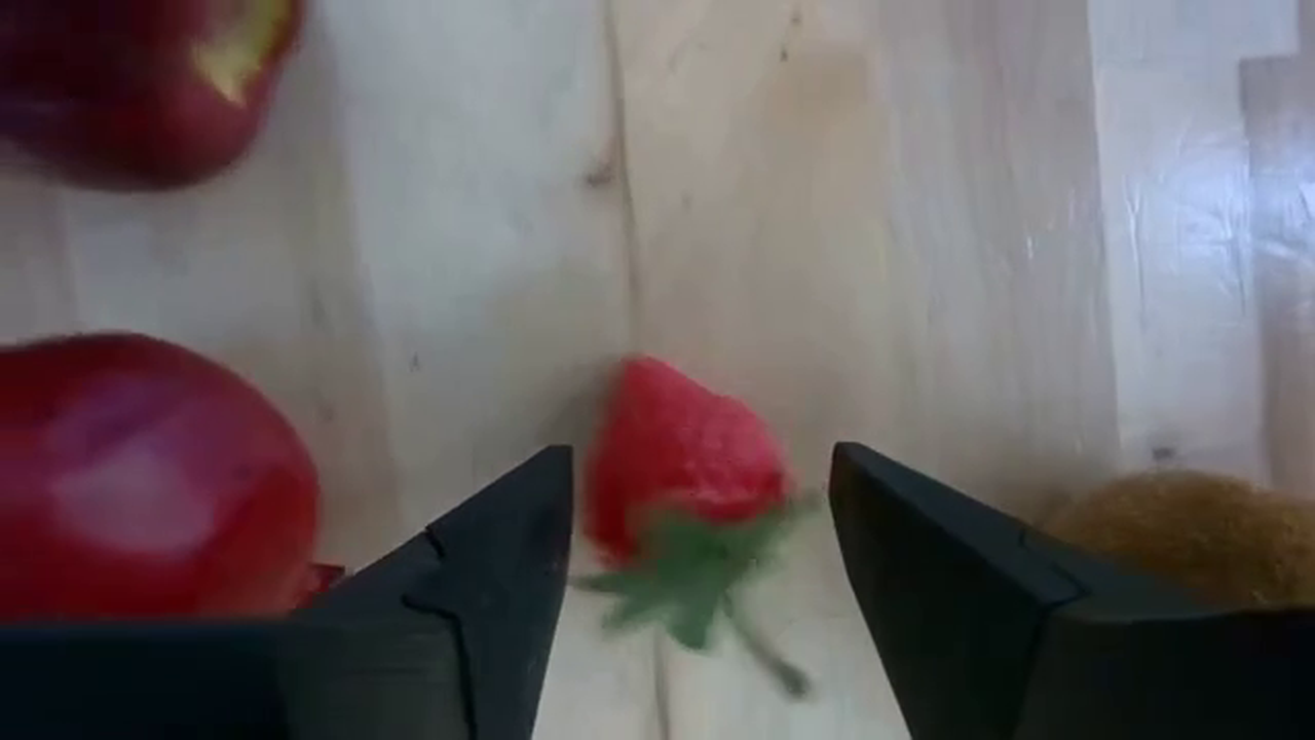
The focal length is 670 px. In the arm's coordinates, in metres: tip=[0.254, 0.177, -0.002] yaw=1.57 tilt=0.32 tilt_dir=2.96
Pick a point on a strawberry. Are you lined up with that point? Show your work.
Strawberry: pixel (679, 484)
Going straight down, the gripper lands at: (718, 480)
Offset right in the image ~ -0.008 m
Offset up in the image ~ 0.003 m
Image right, in the arm's axes = (cos(yaw), sin(yaw)) = (cos(1.57), sin(1.57)) = (0.001, 1.000)
Image up, in the arm's axes = (-sin(yaw), cos(yaw)) = (-1.000, 0.001)
Move = offset right * image right + offset up * image up = -0.008 * (0.001, 1.000) + 0.003 * (-1.000, 0.001) = (-0.003, -0.008) m
Target = tip + move = (0.254, 0.177) + (-0.003, -0.008) = (0.251, 0.169) m
Distance to move = sqrt((-0.003)**2 + (-0.008)**2) = 0.009 m
Lined up (within 0.02 m)? 0.009 < 0.02, so yes
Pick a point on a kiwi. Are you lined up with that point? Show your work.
Kiwi: pixel (1205, 539)
Going straight down, the gripper lands at: (718, 480)
Offset right in the image ~ 0.068 m
Offset up in the image ~ -0.005 m
Image right, in the arm's axes = (cos(yaw), sin(yaw)) = (cos(1.57), sin(1.57)) = (0.001, 1.000)
Image up, in the arm's axes = (-sin(yaw), cos(yaw)) = (-1.000, 0.001)
Move = offset right * image right + offset up * image up = 0.068 * (0.001, 1.000) + (-0.005) * (-1.000, 0.001) = (0.005, 0.068) m
Target = tip + move = (0.254, 0.177) + (0.005, 0.068) = (0.259, 0.245) m
Distance to move = sqrt(0.005**2 + 0.068**2) = 0.068 m
Lined up (within 0.02 m)? 0.068 >= 0.02, so no
